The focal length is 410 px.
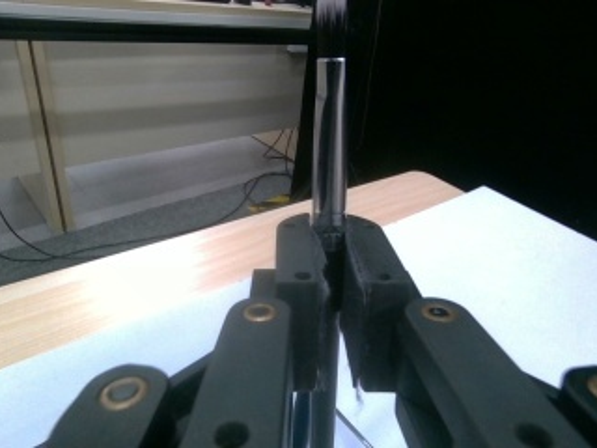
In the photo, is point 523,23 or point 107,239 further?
point 107,239

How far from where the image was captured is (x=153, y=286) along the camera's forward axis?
0.330 m

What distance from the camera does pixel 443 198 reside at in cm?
56.4

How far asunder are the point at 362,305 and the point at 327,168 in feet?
0.107

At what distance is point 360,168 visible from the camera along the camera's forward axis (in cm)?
161.3

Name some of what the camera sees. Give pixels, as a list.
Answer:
- slim dark glossy pen [327,148]

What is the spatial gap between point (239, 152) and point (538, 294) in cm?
183.2

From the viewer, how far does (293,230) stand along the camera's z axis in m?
0.098

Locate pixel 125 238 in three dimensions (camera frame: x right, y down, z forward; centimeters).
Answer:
(-64.2, 5.2, 148.5)

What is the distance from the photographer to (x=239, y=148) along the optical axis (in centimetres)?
209.3

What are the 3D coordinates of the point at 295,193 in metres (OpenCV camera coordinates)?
(-0.012, -0.119, 1.575)

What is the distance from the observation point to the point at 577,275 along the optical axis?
415mm

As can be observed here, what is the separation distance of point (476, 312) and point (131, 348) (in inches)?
10.65

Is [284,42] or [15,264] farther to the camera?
[15,264]

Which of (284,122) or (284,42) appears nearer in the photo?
(284,42)

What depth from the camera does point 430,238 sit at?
0.434m

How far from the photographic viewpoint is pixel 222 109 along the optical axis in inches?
63.83

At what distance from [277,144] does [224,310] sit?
1.921m
